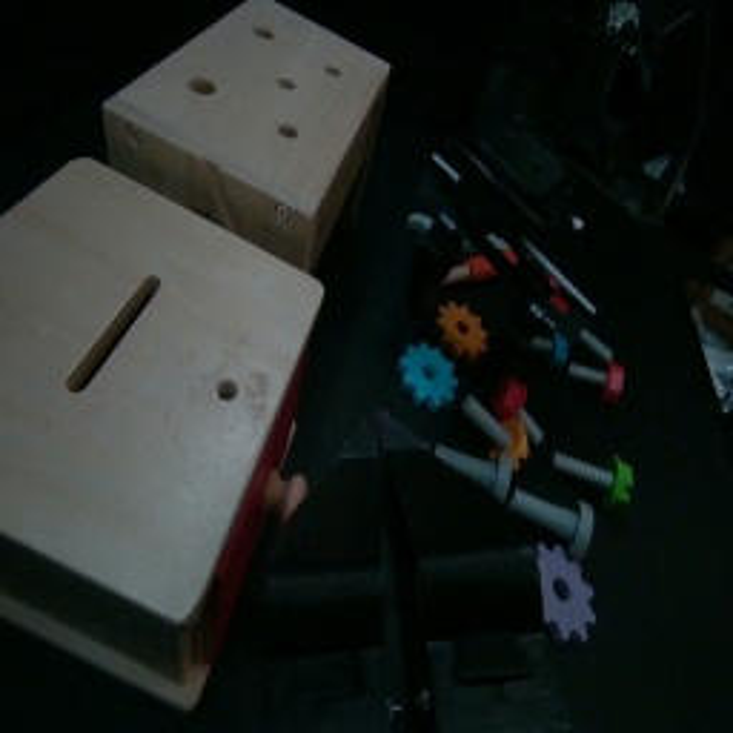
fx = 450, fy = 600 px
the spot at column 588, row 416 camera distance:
361 millimetres
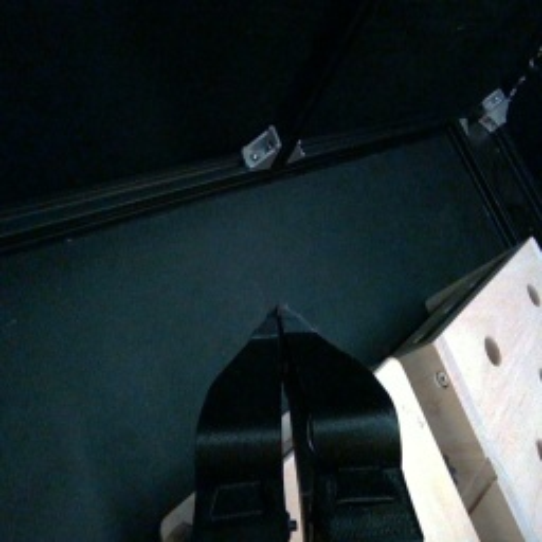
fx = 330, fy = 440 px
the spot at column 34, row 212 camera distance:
232 millimetres
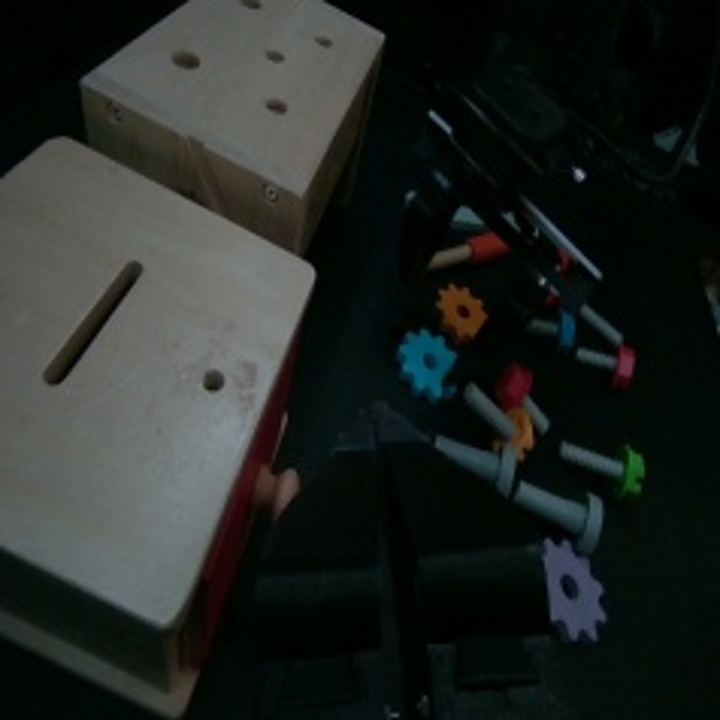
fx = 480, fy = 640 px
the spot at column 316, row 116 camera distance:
271 millimetres
